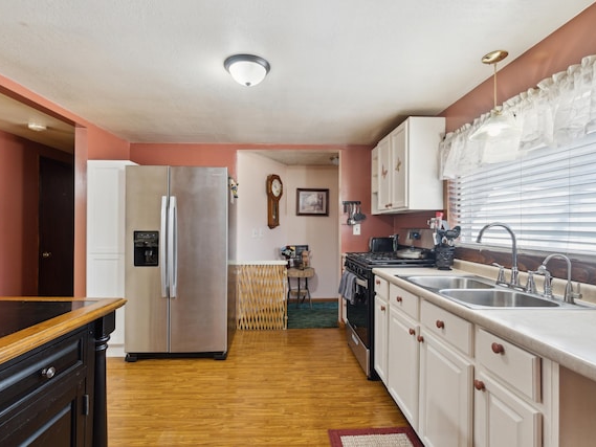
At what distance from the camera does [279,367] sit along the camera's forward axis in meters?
2.51

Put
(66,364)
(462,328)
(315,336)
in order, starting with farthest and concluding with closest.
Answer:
(315,336) → (462,328) → (66,364)

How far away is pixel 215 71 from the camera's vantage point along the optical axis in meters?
1.87

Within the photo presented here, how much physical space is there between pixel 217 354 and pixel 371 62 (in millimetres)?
2681

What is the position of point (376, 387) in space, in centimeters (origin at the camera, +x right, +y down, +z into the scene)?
(60, 126, 223)

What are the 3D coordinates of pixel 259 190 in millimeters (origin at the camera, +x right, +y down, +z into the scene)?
(-563, -481, 4128)

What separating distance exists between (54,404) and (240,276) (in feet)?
8.08

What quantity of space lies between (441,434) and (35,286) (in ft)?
14.2

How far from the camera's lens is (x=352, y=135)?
3.25m

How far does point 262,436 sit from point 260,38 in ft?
7.42

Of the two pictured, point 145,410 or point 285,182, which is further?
point 285,182

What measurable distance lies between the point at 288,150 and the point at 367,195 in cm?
112

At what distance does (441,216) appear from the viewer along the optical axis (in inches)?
92.6

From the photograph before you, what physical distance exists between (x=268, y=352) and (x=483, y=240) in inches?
82.7

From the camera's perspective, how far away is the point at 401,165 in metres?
2.59

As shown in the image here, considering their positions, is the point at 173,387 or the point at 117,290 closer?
the point at 173,387

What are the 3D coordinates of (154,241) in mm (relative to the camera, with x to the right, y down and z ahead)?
(-1322, 164, 2609)

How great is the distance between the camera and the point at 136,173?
259cm

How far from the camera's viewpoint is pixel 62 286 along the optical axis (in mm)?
3871

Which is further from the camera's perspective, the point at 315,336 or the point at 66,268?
the point at 66,268

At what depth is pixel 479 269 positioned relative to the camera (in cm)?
201

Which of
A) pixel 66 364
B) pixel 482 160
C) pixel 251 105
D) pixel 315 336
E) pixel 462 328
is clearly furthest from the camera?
pixel 315 336

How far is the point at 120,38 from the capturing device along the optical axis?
1518 millimetres
